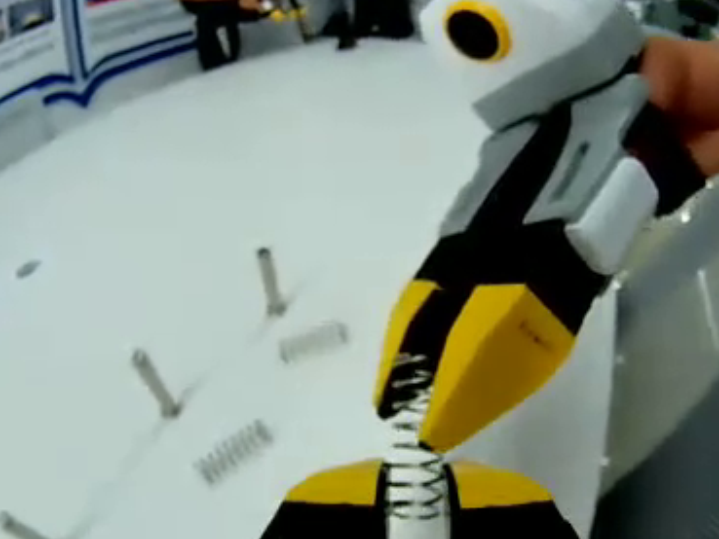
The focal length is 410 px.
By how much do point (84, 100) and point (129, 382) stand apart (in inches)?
87.41

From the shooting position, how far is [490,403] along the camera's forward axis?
102mm

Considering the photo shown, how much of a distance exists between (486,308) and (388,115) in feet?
2.198

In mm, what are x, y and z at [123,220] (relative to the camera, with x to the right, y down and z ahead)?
(-298, -60, 457)

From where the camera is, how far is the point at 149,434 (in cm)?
23.9

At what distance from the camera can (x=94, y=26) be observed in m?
1.579

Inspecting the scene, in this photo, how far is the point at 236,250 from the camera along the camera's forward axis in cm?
39.7

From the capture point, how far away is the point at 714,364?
19.8 cm

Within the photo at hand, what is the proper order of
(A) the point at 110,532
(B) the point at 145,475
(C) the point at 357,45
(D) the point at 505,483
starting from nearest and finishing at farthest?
(D) the point at 505,483 → (A) the point at 110,532 → (B) the point at 145,475 → (C) the point at 357,45

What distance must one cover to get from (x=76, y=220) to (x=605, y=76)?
592mm

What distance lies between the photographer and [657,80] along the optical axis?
113mm

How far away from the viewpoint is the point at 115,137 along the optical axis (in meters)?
0.742

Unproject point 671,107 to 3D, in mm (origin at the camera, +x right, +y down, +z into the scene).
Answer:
(120, -65, 119)

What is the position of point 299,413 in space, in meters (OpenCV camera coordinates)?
(-0.041, 0.093, 0.255)

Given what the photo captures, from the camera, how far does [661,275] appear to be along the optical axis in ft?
0.936

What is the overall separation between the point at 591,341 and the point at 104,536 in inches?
14.73

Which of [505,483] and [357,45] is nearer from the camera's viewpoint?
[505,483]

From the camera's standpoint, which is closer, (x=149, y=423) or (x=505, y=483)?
(x=505, y=483)

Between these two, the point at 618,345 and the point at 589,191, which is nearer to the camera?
the point at 589,191

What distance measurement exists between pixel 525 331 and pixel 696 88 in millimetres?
135

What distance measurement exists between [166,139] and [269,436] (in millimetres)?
635

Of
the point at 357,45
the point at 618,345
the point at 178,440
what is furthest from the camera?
the point at 357,45

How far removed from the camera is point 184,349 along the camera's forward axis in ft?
0.980
